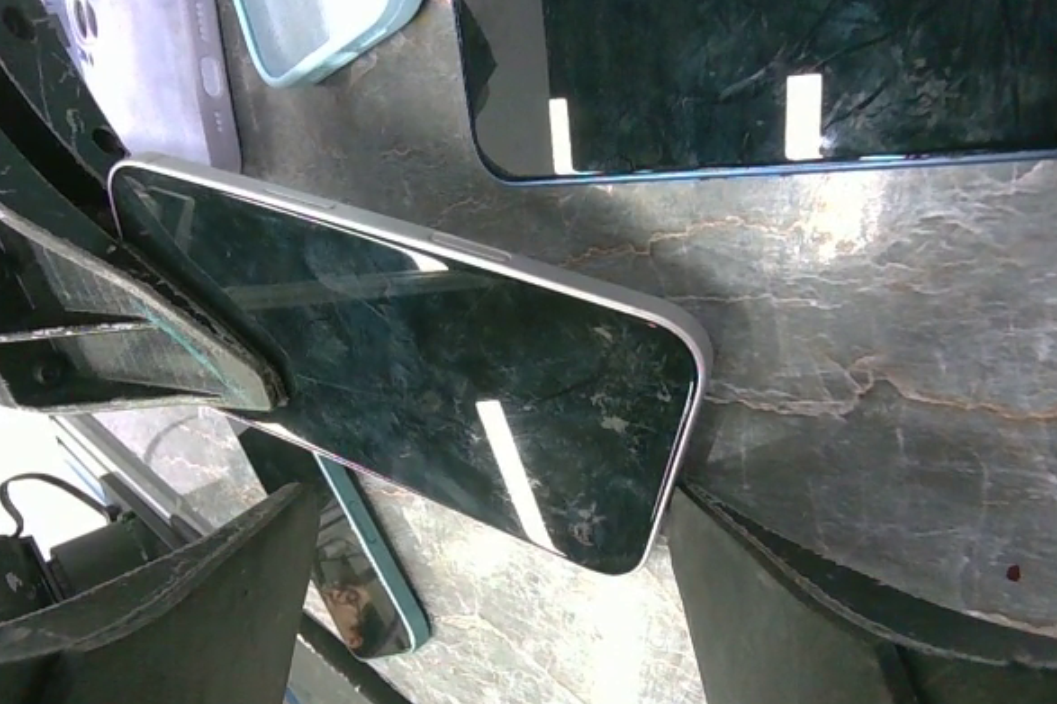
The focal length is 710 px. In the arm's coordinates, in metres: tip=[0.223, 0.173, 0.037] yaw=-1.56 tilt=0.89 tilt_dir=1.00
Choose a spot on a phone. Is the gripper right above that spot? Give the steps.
Phone: pixel (524, 391)
Where the gripper would land: (529, 480)
Gap right in the image ≈ 0.001 m
Gap up in the image ≈ 0.023 m
Image right, in the arm's axes = (cos(yaw), sin(yaw)) = (cos(-1.56), sin(-1.56)) = (0.011, -1.000)
Image up, in the arm's axes = (-sin(yaw), cos(yaw)) = (1.000, 0.011)
Move = gap right × image right + gap up × image up = 0.001 × (0.011, -1.000) + 0.023 × (1.000, 0.011) = (0.023, -0.001) m
Target = tip + move = (0.223, 0.173) + (0.023, -0.001) = (0.246, 0.172) m
Length of the move = √(0.023² + (-0.001)²) = 0.023 m
Lined up (within 0.02 m)? 0.023 ≥ 0.02, so no
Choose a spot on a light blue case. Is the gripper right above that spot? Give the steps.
Light blue case: pixel (308, 20)
Where the gripper would land: (529, 480)
Gap right in the image ≈ -0.096 m
Gap up in the image ≈ 0.097 m
Image right, in the arm's axes = (cos(yaw), sin(yaw)) = (cos(-1.56), sin(-1.56)) = (0.011, -1.000)
Image up, in the arm's axes = (-sin(yaw), cos(yaw)) = (1.000, 0.011)
Move = gap right × image right + gap up × image up = -0.096 × (0.011, -1.000) + 0.097 × (1.000, 0.011) = (0.096, 0.097) m
Target = tip + move = (0.223, 0.173) + (0.096, 0.097) = (0.319, 0.270) m
Length of the move = √(0.096² + 0.097²) = 0.136 m
Lined up (within 0.02 m)? 0.136 ≥ 0.02, so no
